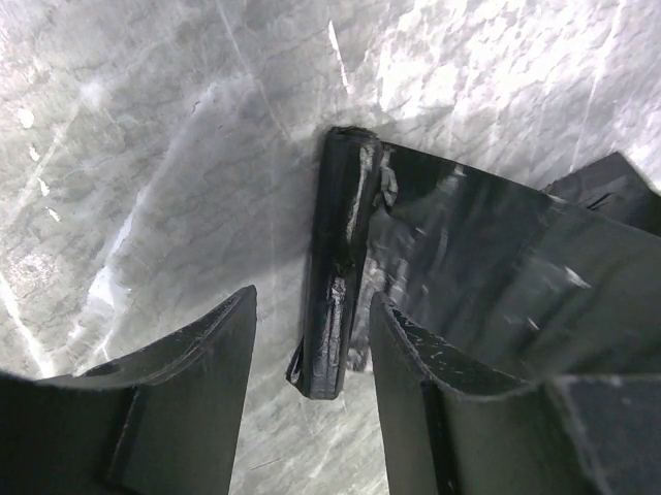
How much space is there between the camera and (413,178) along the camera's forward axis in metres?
0.172

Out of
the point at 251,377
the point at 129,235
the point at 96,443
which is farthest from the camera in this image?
the point at 251,377

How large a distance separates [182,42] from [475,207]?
0.125 m

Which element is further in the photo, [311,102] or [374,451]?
[374,451]

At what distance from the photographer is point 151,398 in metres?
0.062

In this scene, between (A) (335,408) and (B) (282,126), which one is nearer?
(B) (282,126)

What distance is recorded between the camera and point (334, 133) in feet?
0.507

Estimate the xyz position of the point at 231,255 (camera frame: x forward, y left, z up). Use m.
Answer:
(0.161, 0.039, -0.002)

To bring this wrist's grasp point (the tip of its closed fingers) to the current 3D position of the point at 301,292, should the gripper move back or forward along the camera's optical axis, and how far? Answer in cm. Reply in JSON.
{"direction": "forward", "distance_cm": 3.5}

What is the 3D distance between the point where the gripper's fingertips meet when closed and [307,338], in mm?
38

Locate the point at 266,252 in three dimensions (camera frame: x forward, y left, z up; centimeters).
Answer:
(16.8, 2.6, -0.1)

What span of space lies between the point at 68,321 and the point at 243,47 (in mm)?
112

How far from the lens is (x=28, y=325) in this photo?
135 mm

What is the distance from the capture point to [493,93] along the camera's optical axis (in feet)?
0.629

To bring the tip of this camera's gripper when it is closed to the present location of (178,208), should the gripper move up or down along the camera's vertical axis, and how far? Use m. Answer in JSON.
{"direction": "up", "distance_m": 0.032}

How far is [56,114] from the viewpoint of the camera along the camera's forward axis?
0.117 meters

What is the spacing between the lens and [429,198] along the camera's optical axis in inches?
6.80

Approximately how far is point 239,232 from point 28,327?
7.8 centimetres

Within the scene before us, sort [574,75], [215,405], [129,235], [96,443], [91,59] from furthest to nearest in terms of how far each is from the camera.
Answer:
1. [574,75]
2. [129,235]
3. [91,59]
4. [215,405]
5. [96,443]

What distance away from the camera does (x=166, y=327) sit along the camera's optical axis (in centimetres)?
15.9

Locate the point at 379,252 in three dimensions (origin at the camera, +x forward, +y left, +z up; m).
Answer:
(0.178, -0.022, -0.001)

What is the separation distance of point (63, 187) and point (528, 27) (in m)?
0.204

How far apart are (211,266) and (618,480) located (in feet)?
0.480

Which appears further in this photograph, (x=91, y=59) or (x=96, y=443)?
(x=91, y=59)

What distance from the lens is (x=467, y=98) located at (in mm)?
186

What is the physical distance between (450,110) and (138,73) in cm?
13.0

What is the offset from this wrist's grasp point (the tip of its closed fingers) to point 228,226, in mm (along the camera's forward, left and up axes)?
(6, 33, 27)
